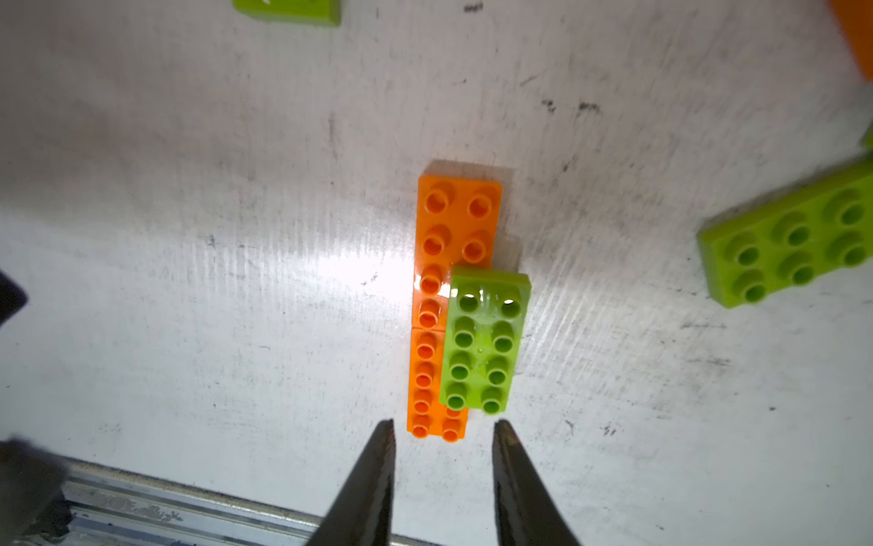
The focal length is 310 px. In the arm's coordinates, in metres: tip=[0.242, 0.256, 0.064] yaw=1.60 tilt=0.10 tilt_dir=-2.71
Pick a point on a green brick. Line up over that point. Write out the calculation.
Green brick: at (489, 294)
Going straight down, the gripper lands at: (444, 360)
Error right in the picture: about 0.017 m
Error up in the picture: about 0.031 m
Picture right, in the arm's axes = (cos(yaw), sin(yaw)) = (cos(1.60), sin(1.60)) = (-0.029, 1.000)
Picture up, in the arm's axes = (-sin(yaw), cos(yaw)) = (-1.000, -0.029)
Move = error right * picture right + error up * picture up = 0.017 * (-0.029, 1.000) + 0.031 * (-1.000, -0.029) = (-0.031, 0.016) m
Target = tip + move = (0.242, 0.256) + (-0.031, 0.016) = (0.211, 0.272) m
Length of the move = sqrt((-0.031)^2 + 0.016^2) = 0.035 m
Already lined up (within 0.02 m)? 0.035 >= 0.02, so no
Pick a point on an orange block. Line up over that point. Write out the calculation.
Orange block: at (432, 417)
Going straight down, the gripper lands at: (444, 360)
Error right in the picture: about -0.006 m
Error up in the picture: about -0.038 m
Picture right, in the arm's axes = (cos(yaw), sin(yaw)) = (cos(1.60), sin(1.60)) = (-0.029, 1.000)
Picture up, in the arm's axes = (-sin(yaw), cos(yaw)) = (-1.000, -0.029)
Move = error right * picture right + error up * picture up = -0.006 * (-0.029, 1.000) + (-0.038) * (-1.000, -0.029) = (0.038, -0.005) m
Target = tip + move = (0.242, 0.256) + (0.038, -0.005) = (0.280, 0.251) m
Length of the move = sqrt(0.038^2 + (-0.005)^2) = 0.038 m
Already lined up (within 0.02 m)? 0.038 >= 0.02, so no
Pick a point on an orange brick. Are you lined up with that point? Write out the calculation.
Orange brick: at (459, 205)
Going straight down, the gripper lands at: (444, 360)
Error right in the picture: about 0.005 m
Error up in the picture: about 0.061 m
Picture right, in the arm's axes = (cos(yaw), sin(yaw)) = (cos(1.60), sin(1.60)) = (-0.029, 1.000)
Picture up, in the arm's axes = (-sin(yaw), cos(yaw)) = (-1.000, -0.029)
Move = error right * picture right + error up * picture up = 0.005 * (-0.029, 1.000) + 0.061 * (-1.000, -0.029) = (-0.061, 0.003) m
Target = tip + move = (0.242, 0.256) + (-0.061, 0.003) = (0.181, 0.259) m
Length of the move = sqrt((-0.061)^2 + 0.003^2) = 0.061 m
Lined up (within 0.02 m)? 0.061 >= 0.02, so no
